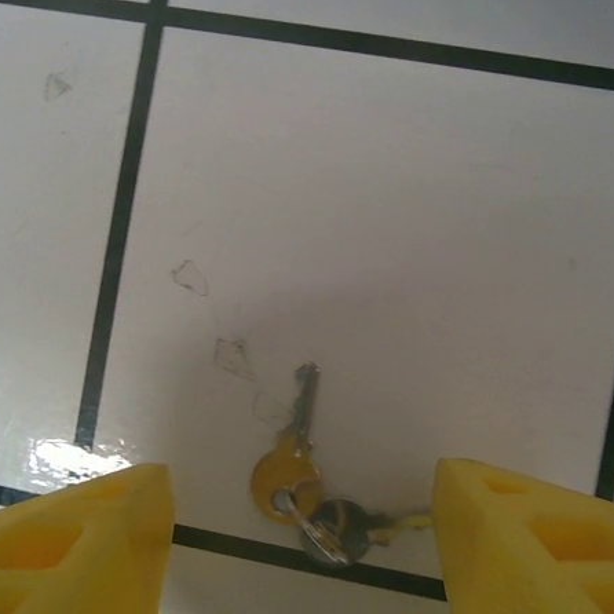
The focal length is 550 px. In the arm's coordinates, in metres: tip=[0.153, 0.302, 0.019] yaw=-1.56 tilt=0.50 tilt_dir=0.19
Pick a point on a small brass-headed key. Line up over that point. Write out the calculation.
Small brass-headed key: at (293, 459)
Where the gripper would land: (307, 470)
Gap right in the picture ≈ -0.002 m
Gap up in the picture ≈ 0.003 m
Picture right, in the arm's axes = (cos(yaw), sin(yaw)) = (cos(-1.56), sin(-1.56)) = (0.011, -1.000)
Picture up, in the arm's axes = (-sin(yaw), cos(yaw)) = (1.000, 0.011)
Move = gap right × picture right + gap up × picture up = -0.002 × (0.011, -1.000) + 0.003 × (1.000, 0.011) = (0.003, 0.002) m
Goal = tip + move = (0.153, 0.302) + (0.003, 0.002) = (0.156, 0.304) m
Length of the move = √(0.003² + 0.002²) = 0.004 m
Lined up before moving (within 0.02 m)? 0.004 < 0.02, so yes
